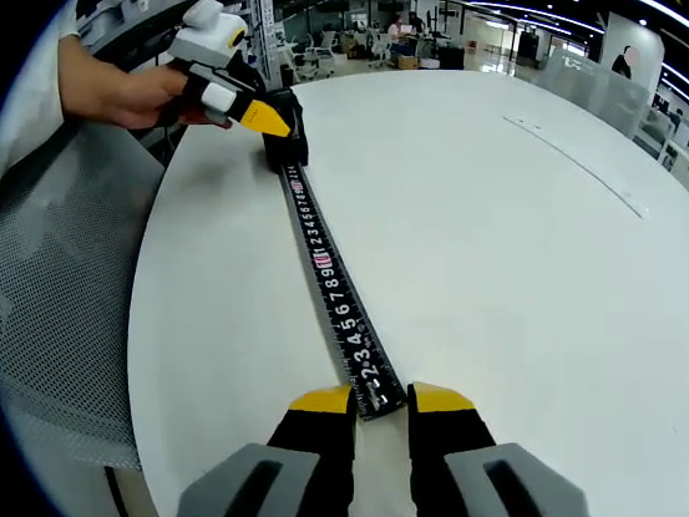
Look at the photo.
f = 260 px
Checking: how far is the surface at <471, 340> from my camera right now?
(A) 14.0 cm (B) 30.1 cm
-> A
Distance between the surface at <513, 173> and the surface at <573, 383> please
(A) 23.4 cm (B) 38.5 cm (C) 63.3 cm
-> A
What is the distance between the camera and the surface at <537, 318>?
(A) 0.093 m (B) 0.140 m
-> B
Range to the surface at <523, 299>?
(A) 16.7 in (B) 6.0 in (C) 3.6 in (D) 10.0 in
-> B
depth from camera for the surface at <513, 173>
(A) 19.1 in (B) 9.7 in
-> B
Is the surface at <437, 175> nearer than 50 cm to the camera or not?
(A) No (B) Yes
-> B
